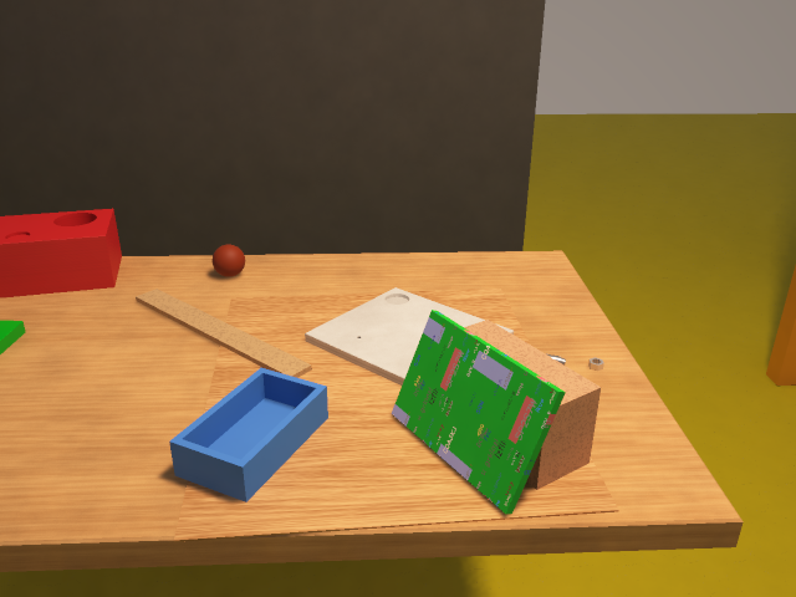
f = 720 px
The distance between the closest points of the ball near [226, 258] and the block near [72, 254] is 116 mm.
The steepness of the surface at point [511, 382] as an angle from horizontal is 66°.
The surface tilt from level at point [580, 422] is 90°.
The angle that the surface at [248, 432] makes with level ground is 0°.
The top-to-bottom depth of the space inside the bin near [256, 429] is 26 mm.
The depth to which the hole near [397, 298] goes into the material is 4 mm.
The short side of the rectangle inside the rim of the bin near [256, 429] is 55 mm.
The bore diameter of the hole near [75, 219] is 49 mm.
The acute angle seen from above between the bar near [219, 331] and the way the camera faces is 50°.
